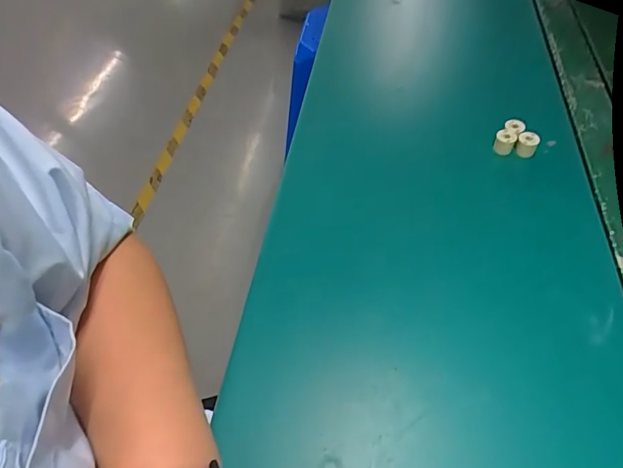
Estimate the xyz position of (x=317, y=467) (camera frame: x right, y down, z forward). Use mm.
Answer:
(4, 153, 302)

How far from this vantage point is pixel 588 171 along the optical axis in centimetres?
45.3

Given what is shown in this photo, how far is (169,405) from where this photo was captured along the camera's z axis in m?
0.243

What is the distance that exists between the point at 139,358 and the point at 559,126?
18.56 inches

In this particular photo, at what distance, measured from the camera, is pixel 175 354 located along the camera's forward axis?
0.284 m

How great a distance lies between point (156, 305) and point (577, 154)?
428 mm

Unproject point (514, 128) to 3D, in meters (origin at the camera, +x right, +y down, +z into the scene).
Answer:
(0.210, -0.109, 0.476)

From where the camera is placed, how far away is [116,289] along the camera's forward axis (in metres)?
0.291

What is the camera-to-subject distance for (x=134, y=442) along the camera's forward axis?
22.4cm

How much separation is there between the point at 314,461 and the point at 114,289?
172mm

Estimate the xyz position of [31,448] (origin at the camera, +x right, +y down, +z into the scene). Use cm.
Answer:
(-10.5, 8.0, 17.3)

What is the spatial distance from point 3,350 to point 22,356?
0.011 m

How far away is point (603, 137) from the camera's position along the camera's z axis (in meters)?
0.476

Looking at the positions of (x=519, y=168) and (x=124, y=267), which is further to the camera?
(x=519, y=168)

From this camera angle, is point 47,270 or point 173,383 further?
point 173,383

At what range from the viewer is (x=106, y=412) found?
234 millimetres

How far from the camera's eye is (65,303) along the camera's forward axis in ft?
0.759

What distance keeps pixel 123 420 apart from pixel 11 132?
156mm

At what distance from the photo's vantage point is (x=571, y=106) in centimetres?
51.8

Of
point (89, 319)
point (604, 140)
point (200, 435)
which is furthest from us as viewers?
point (604, 140)

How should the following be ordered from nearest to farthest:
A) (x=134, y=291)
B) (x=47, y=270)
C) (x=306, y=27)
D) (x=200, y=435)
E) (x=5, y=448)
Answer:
1. (x=5, y=448)
2. (x=47, y=270)
3. (x=200, y=435)
4. (x=134, y=291)
5. (x=306, y=27)

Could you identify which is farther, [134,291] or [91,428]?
[134,291]
